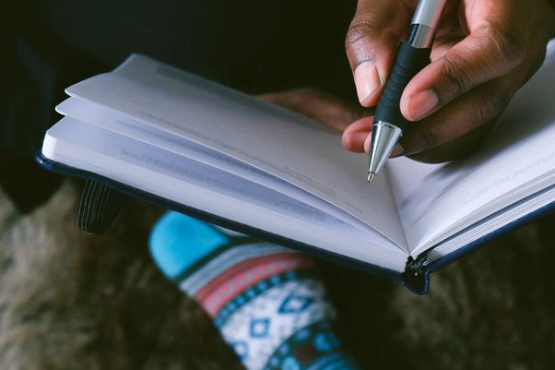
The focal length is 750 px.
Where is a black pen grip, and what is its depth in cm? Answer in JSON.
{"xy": [399, 83], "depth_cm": 27.4}
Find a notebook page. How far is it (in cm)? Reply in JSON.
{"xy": [212, 193], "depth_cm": 26.0}
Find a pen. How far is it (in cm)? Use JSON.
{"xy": [420, 31], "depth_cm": 28.1}
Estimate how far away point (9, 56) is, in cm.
38.9
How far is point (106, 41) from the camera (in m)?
0.414
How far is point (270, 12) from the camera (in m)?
0.398
